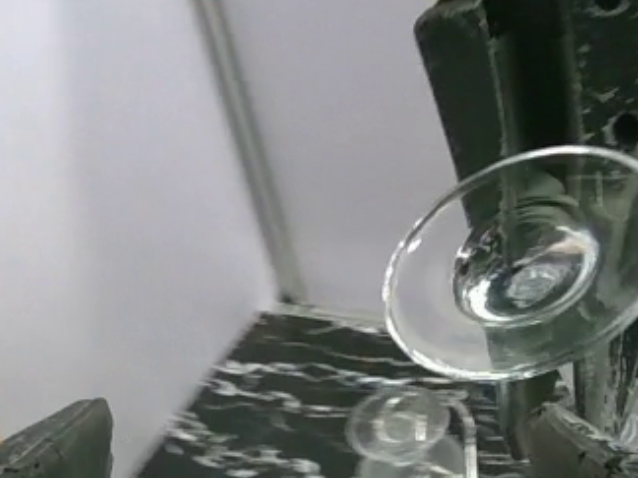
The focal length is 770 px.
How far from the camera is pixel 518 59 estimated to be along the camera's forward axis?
21.2 cm

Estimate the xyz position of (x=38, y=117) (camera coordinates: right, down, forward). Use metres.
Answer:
(-0.272, -0.117, 0.762)

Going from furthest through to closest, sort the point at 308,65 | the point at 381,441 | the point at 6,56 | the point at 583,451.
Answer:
the point at 308,65 → the point at 6,56 → the point at 381,441 → the point at 583,451

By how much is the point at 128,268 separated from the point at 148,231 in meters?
0.054

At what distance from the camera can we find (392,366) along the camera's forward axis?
975mm

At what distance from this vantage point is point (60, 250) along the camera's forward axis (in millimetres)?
795

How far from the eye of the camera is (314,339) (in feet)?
3.468

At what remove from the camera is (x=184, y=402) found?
0.991 meters

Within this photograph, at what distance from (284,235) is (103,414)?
0.984 meters

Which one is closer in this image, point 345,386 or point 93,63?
point 93,63

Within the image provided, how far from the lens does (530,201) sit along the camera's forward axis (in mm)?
200

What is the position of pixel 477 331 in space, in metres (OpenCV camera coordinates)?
(0.037, 0.022, 0.179)

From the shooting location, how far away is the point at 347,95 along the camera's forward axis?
95.7 centimetres

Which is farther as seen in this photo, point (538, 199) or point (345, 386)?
point (345, 386)

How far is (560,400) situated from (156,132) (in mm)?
786

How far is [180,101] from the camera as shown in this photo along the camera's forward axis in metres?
0.951

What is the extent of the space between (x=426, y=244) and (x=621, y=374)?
60 millimetres

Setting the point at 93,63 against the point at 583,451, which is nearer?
the point at 583,451

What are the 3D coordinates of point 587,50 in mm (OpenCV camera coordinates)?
(67, -46, 195)

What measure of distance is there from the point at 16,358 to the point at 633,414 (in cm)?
67.4

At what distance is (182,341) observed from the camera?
984mm

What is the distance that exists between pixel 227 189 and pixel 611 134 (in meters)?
0.872

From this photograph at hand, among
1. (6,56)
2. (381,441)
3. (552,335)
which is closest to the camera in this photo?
(552,335)
